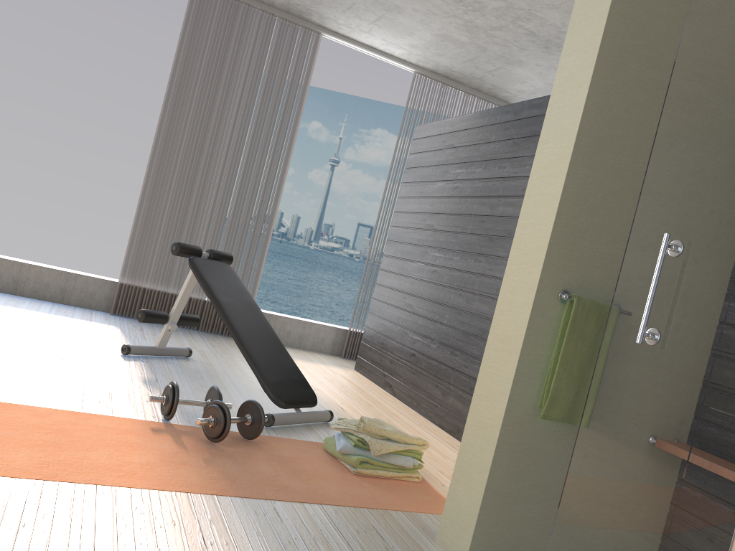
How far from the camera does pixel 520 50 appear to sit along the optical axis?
485cm

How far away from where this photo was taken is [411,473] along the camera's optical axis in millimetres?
2830

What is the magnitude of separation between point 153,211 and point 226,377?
1.83 m

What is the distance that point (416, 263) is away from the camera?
191 inches

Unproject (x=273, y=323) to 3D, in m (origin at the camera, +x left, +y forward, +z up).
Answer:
(0.84, 5.68, -0.43)

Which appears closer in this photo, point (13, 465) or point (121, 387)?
point (13, 465)

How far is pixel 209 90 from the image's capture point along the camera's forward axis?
5.20 metres

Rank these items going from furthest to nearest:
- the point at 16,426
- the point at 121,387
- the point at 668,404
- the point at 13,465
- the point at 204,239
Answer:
the point at 204,239 → the point at 121,387 → the point at 16,426 → the point at 13,465 → the point at 668,404

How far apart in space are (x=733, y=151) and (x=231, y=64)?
4.39 m

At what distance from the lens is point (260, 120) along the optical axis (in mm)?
5375

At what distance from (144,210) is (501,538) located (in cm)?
396

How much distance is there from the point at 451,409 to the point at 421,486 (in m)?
1.20

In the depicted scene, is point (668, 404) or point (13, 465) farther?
point (13, 465)

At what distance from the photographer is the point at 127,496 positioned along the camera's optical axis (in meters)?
1.99

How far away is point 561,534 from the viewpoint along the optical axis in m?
1.82

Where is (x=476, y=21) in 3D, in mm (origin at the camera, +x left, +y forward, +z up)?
(-780, 4536, 1808)

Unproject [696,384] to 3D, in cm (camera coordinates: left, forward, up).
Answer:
(-80, 154, -26)

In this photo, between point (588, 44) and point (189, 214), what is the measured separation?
12.4 ft

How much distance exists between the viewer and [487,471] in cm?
213

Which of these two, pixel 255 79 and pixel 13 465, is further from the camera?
pixel 255 79

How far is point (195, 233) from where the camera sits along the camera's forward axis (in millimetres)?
5261

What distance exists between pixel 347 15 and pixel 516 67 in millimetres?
1430

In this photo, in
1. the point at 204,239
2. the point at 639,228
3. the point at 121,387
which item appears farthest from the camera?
the point at 204,239
